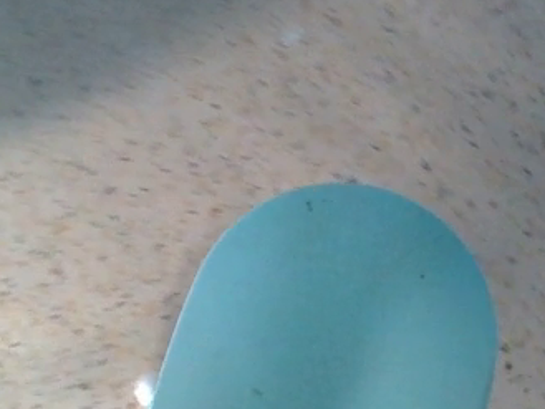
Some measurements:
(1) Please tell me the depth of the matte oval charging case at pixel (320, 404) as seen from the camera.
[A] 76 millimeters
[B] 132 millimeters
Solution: A
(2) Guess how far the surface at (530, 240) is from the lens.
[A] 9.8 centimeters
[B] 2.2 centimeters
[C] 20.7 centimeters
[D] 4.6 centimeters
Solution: C
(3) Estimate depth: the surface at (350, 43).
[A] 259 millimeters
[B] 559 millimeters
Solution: A
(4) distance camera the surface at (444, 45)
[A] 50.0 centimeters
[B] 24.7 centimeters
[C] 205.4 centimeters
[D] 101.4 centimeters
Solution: B
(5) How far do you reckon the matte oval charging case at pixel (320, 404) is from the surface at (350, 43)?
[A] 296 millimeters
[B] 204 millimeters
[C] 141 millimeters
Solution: B
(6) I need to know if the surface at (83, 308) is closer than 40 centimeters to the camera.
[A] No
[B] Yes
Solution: B
